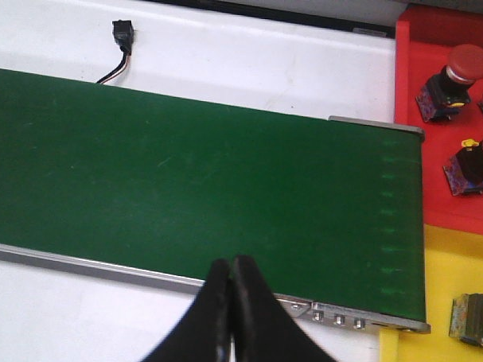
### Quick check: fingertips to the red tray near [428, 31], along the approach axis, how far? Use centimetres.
36.9 cm

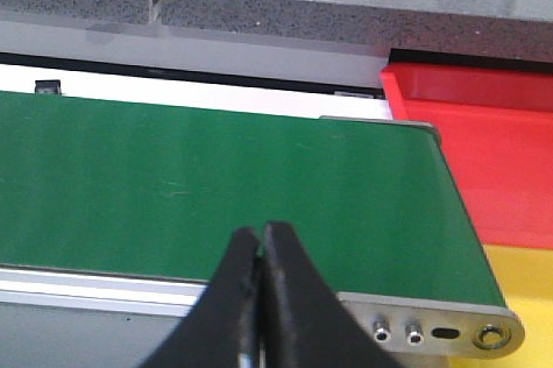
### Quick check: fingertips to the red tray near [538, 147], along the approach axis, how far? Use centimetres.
35.9 cm

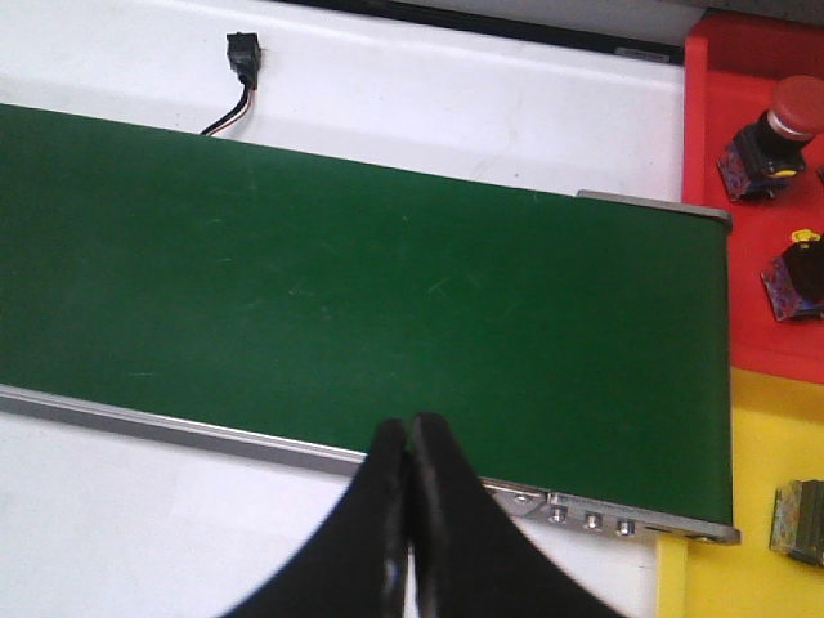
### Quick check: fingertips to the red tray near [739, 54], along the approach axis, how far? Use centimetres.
36.7 cm

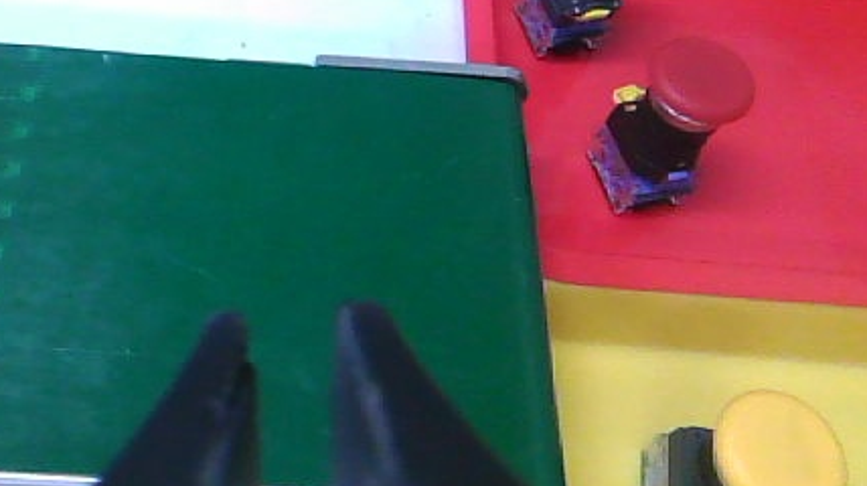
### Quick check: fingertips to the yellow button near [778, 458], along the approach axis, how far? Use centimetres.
14.2 cm

